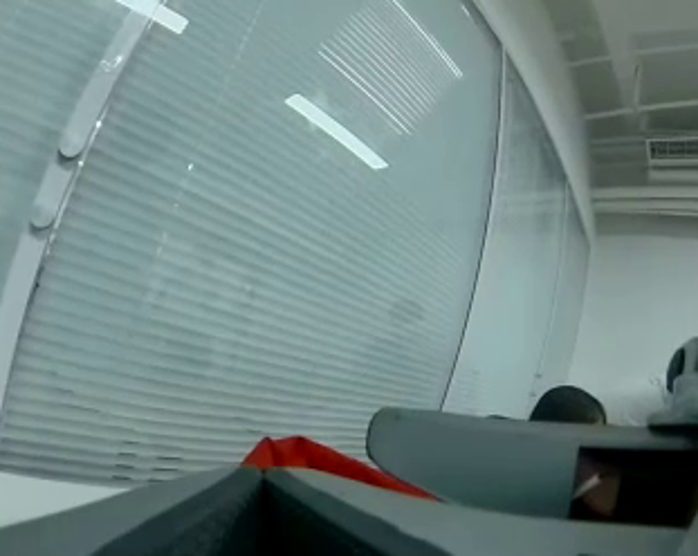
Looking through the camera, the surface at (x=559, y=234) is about 182 cm away.
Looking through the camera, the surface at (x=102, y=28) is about 32 cm away.
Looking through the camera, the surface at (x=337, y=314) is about 64 cm away.
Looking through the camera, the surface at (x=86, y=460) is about 33 cm away.
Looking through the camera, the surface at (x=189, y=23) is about 40 cm away.
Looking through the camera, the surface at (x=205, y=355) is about 45 cm away.
